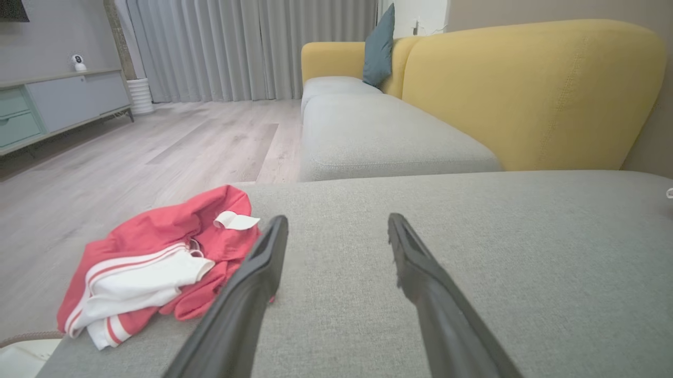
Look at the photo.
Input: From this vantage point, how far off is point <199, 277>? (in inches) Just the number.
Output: 9.2
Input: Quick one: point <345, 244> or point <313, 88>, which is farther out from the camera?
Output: point <313, 88>
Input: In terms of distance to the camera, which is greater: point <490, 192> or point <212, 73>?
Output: point <212, 73>
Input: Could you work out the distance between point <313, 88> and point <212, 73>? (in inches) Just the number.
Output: 88.2
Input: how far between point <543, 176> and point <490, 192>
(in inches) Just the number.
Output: 6.7
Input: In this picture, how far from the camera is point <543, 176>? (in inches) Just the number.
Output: 19.4
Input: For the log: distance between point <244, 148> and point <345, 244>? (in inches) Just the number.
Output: 64.7
